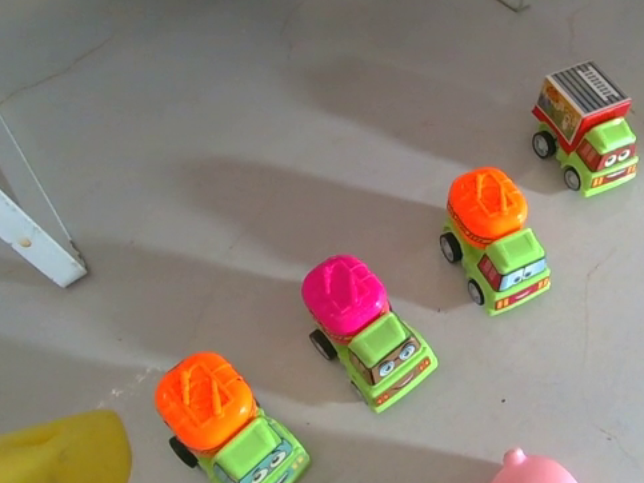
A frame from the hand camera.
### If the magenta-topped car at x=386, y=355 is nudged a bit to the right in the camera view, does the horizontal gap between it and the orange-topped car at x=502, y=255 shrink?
yes

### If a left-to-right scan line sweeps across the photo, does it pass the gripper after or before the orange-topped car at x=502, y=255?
before

